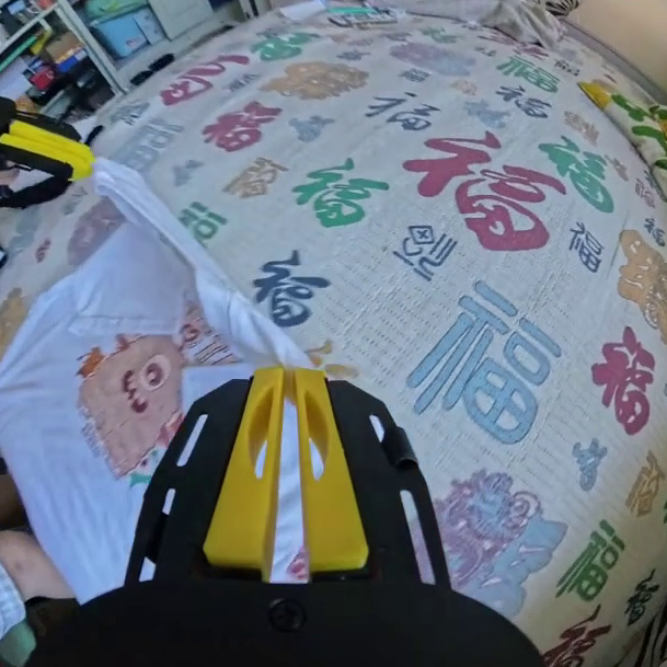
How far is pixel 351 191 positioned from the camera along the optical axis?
395 mm

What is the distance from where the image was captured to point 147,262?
391mm

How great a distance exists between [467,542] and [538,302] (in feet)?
0.94

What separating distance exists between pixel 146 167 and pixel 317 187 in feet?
1.14

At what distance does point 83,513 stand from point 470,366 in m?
0.54

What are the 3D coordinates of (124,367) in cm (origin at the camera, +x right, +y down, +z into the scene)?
(-27.4, 3.7, 34.2)

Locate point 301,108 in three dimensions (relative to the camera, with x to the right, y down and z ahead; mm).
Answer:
(-43, -400, 473)

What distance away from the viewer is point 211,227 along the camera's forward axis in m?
0.40

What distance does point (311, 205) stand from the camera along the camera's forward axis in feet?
1.28

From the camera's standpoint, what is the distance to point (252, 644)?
0.103 ft

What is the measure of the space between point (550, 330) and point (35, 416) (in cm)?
75.1

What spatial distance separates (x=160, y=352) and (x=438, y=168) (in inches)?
17.84

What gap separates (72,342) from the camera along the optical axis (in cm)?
36.5

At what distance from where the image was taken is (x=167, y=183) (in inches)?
17.53

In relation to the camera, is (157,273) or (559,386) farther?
(157,273)

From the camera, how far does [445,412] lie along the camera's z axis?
0.30 m

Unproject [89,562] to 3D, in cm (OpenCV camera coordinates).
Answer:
(-33.8, 31.0, 25.9)

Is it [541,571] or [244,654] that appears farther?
[541,571]

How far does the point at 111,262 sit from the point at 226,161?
244mm

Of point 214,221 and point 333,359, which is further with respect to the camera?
point 214,221

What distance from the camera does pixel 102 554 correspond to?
264 millimetres
